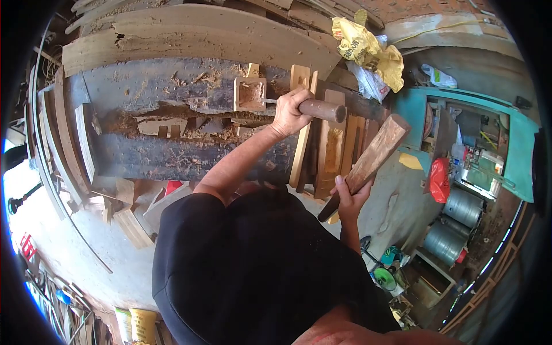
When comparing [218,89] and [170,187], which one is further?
[170,187]

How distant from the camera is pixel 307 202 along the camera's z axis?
1.453 metres

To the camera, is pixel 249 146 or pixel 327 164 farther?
pixel 327 164

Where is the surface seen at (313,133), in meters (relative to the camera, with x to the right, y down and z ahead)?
(0.130, -0.137, 0.595)

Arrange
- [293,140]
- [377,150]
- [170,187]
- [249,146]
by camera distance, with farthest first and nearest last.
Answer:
[170,187], [293,140], [249,146], [377,150]

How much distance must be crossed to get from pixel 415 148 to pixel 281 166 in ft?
4.466

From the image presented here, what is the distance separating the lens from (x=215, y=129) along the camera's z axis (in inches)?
43.14

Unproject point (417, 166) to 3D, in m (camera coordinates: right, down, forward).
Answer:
(2.098, -0.093, 2.008)

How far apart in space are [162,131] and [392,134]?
634mm

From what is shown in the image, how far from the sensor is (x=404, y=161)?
1.826 metres

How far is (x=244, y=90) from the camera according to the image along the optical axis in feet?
1.455

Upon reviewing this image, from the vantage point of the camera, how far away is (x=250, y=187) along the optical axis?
0.439 metres

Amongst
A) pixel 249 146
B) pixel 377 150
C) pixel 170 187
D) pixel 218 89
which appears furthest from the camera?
pixel 170 187

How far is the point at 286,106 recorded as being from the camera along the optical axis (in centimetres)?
33.0

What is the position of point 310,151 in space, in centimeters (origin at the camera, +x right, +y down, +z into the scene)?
(12.1, -7.6, 61.3)

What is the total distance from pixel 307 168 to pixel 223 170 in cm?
36.3

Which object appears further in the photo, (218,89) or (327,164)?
(327,164)

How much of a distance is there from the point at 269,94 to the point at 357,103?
0.359 m

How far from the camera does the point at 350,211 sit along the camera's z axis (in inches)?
13.39

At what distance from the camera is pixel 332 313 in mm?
148

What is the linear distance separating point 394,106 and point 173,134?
1701 mm

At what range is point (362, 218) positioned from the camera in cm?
198.8

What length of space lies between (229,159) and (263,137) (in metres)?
0.085
